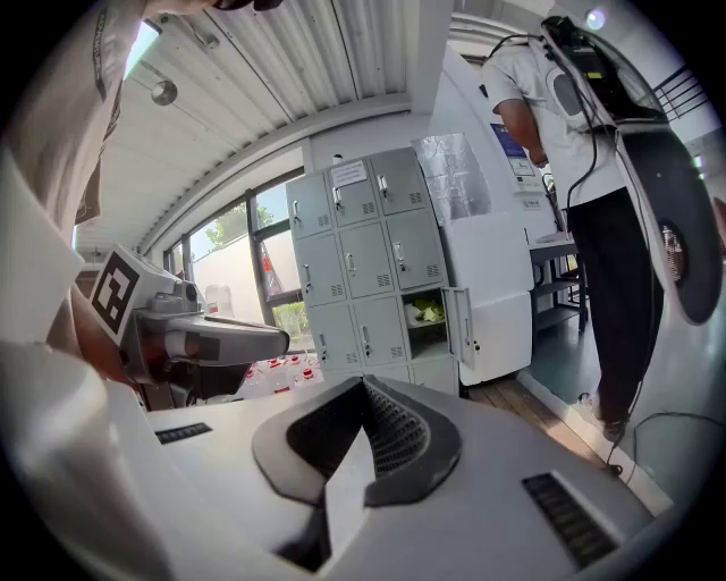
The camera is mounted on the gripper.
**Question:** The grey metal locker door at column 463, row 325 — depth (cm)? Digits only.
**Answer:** 79.0

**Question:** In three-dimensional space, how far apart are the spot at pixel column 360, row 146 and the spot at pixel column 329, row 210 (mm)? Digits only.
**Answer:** 1007

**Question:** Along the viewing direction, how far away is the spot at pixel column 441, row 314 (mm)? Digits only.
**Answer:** 1064

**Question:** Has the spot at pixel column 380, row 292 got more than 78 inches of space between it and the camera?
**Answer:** No

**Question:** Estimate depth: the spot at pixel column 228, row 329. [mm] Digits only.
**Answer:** 117

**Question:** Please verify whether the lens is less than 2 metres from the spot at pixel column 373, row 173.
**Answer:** Yes

